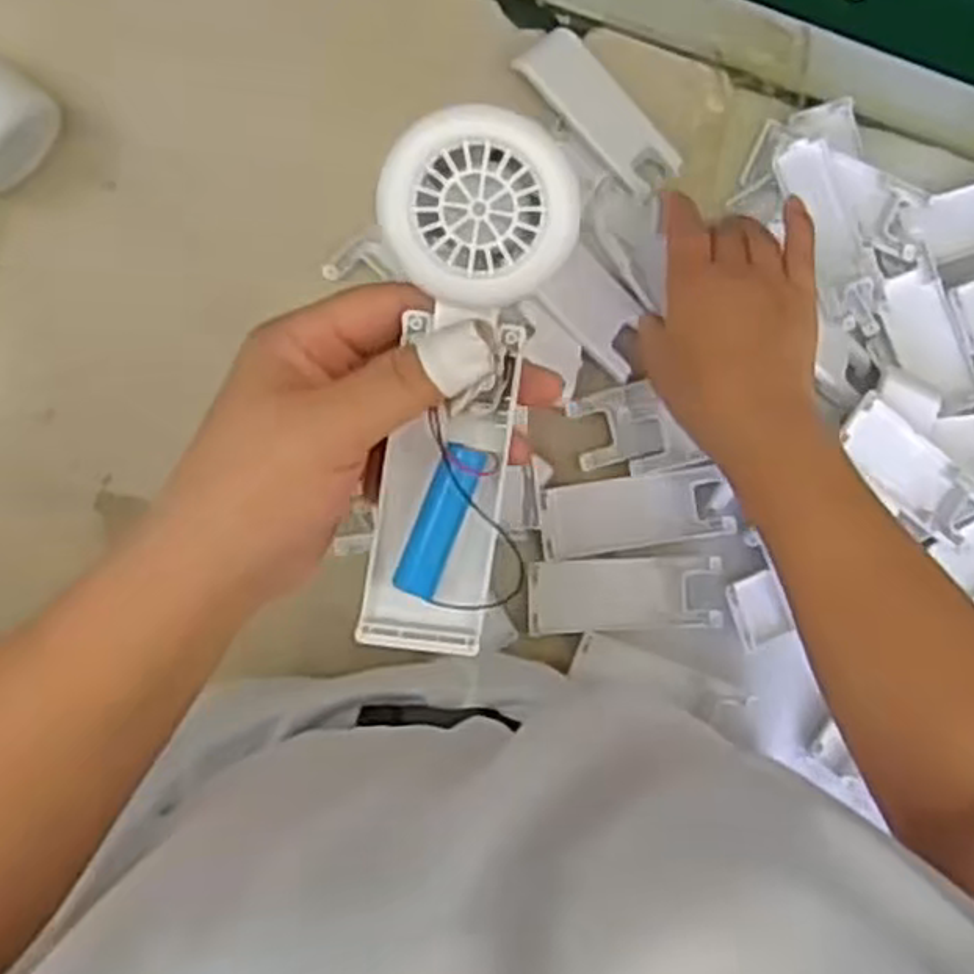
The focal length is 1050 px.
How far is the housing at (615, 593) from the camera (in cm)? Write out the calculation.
Edges: (528, 601), (726, 589)
Real size ≈ 10.9 cm
Size in pixels = sqrt((726 - 528)^2 + (601 - 589)^2) = 198 px
Depth = focal length * real size / size in pixels = 1050 * 10.9 / 198 = 57.8 cm
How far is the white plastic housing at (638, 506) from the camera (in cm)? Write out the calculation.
Edges: (539, 530), (737, 502)
Real size ≈ 11.0 cm
Size in pixels = sqrt((737 - 539)^2 + (530 - 502)^2) = 200 px
Depth = focal length * real size / size in pixels = 1050 * 11.0 / 200 = 57.8 cm
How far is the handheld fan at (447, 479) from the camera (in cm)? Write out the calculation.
Edges: (482, 104), (458, 656)
Real size ≈ 16.9 cm
Size in pixels = sqrt((482 - 458)^2 + (656 - 104)^2) = 553 px
Depth = focal length * real size / size in pixels = 1050 * 16.9 / 553 = 32.1 cm
